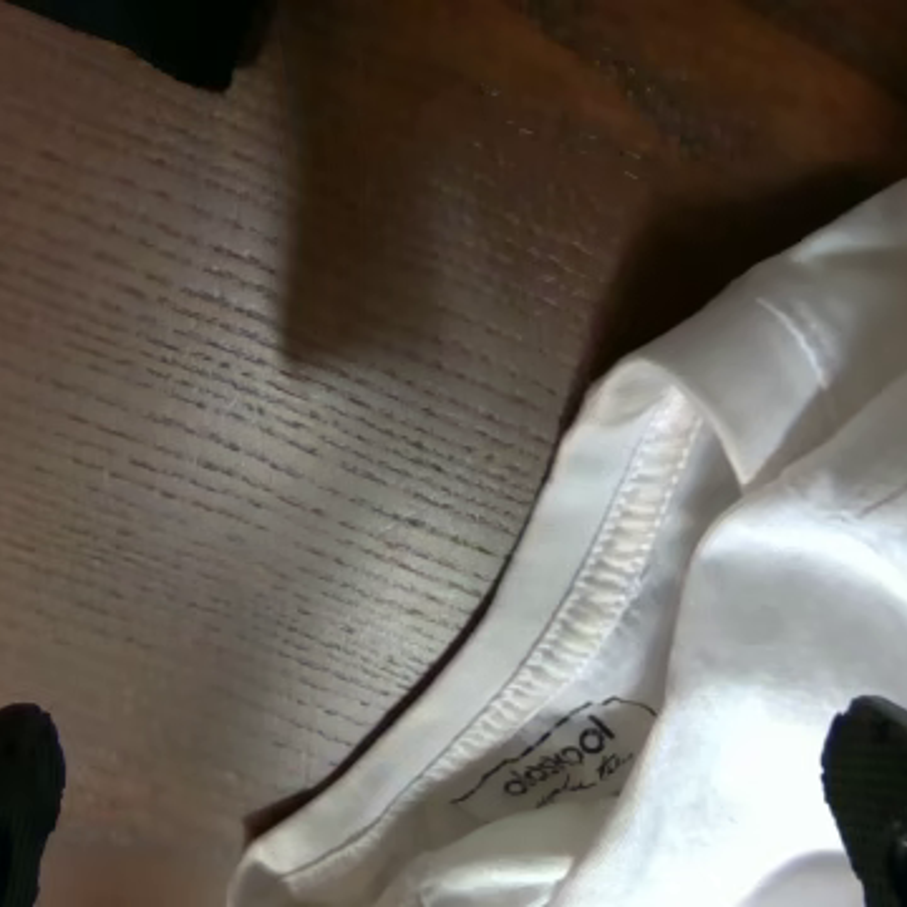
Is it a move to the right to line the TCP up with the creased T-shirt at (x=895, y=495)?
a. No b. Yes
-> b
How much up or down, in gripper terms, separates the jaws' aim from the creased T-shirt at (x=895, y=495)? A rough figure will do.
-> 18 millimeters up.
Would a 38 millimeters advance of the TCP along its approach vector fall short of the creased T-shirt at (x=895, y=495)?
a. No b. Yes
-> a
